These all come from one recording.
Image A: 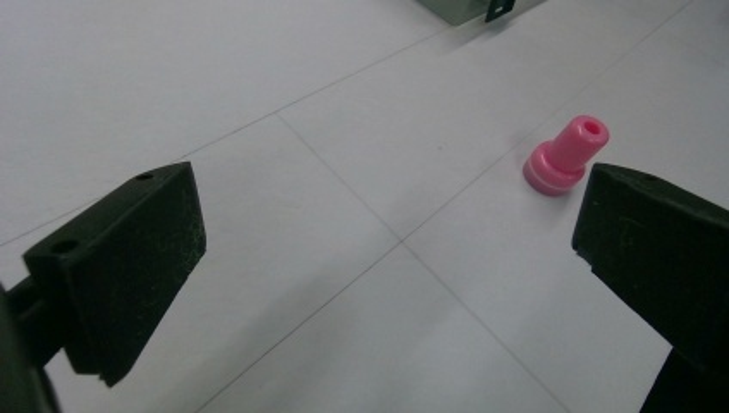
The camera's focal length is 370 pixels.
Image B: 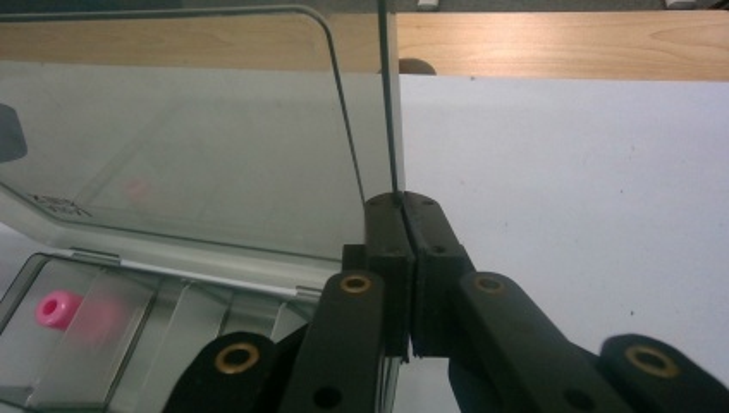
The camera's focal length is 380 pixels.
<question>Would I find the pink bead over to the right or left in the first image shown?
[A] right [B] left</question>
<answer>A</answer>
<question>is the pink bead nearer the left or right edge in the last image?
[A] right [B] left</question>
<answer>B</answer>
